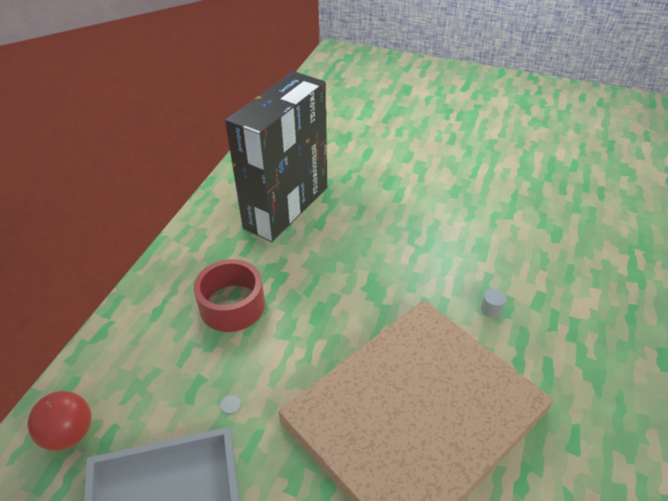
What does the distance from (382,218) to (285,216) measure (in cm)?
16.0

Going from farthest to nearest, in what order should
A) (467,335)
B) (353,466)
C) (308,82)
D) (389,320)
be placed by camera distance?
1. (308,82)
2. (389,320)
3. (467,335)
4. (353,466)

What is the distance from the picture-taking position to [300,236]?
0.918 metres

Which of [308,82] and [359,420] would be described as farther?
[308,82]

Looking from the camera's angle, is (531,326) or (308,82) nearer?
(531,326)

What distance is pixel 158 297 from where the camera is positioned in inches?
32.70

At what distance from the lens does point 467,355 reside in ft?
2.376

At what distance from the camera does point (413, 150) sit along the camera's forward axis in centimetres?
108.1

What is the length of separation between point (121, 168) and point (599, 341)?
2.108 m

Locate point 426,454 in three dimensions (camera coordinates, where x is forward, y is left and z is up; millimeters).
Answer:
(633, -102, -226)

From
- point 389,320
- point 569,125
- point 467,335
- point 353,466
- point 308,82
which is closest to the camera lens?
point 353,466

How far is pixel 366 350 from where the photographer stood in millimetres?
730

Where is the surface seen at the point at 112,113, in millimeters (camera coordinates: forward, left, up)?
(2703, 1047, 648)

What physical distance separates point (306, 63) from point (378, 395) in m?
0.888

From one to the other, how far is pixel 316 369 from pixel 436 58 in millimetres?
882

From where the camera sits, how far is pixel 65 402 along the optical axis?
0.646 metres

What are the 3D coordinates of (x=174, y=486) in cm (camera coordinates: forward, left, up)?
(63.5, 17.7, -26.2)

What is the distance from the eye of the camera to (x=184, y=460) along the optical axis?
0.656 meters

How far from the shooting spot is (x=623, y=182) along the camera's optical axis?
1011mm

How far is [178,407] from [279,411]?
133mm

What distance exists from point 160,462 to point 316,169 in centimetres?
50.0

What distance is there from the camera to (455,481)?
2.008ft

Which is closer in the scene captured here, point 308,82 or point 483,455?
point 483,455
